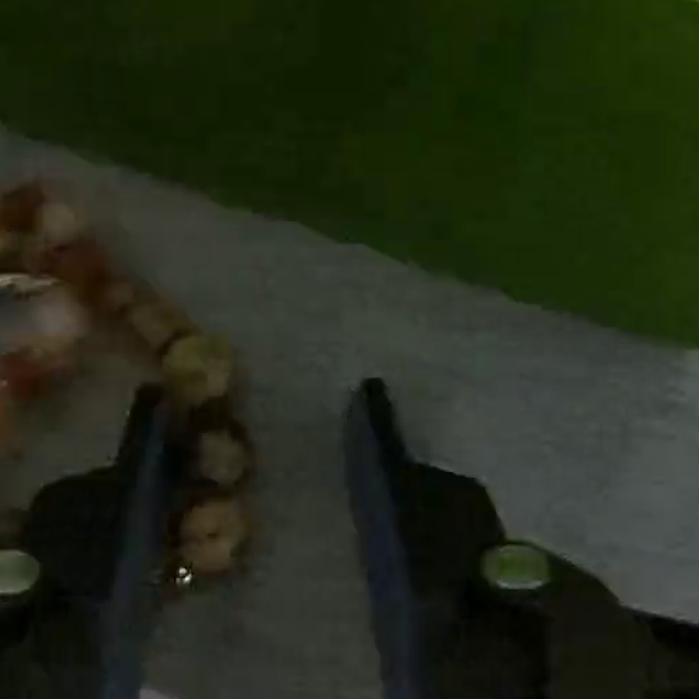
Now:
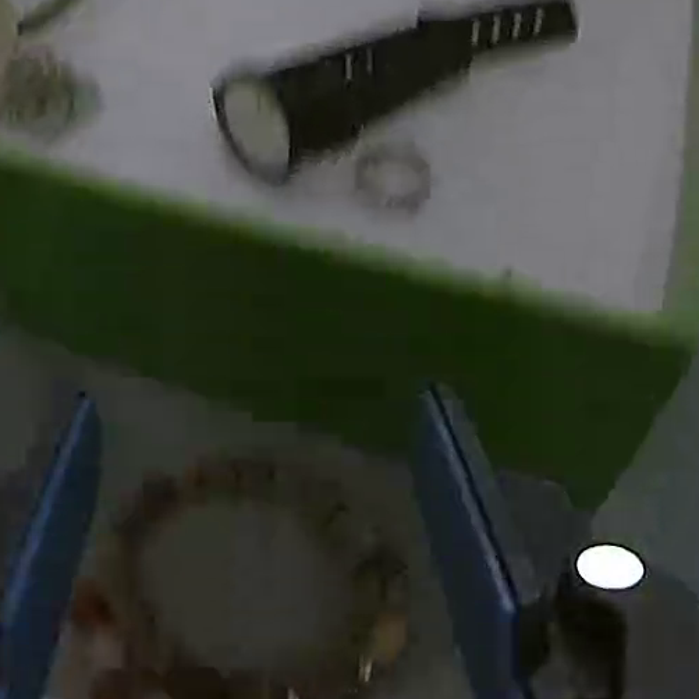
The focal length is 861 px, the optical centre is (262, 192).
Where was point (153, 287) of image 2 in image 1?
[153, 17]
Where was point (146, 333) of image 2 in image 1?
[127, 98]
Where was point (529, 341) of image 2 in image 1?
out of view
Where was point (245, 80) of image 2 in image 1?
out of view
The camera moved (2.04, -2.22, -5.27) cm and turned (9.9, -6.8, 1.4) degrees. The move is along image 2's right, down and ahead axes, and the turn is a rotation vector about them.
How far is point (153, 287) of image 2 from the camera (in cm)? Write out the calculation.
In image 1: (153, 17)
Lens distortion: small
With the camera's turn undone = (153, 17) rotated by (-9.9, 6.8, -1.4) degrees = (255, 170)
Shift in y = 170 - 287 = -117 px
Pixels from centre = 170 - 192 = -22 px
Depth = (focal length * move down - pixels from centre * move ahead) / shift = (861 * (-2.22) - (-22) * (-5.27)) / (-117) = (-1911.42 - 115.94) / (-117) = -2027.36 / (-117) = 17.3 cm
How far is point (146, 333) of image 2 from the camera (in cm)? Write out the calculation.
In image 1: (127, 98)
Lens distortion: small
With the camera's turn undone = (127, 98) rotated by (-9.9, 6.8, -1.4) degrees = (230, 250)
Shift in x = 230 - 146 = 84 px
Pixels from centre = 230 - 262 = -32 px
Depth = (focal length * move right - pixels from centre * move ahead) / shift = (861 * 2.04 - (-32) * (-5.27)) / 84 = (1756.44 - 168.64) / 84 = 1587.8 / 84 = 18.9 cm
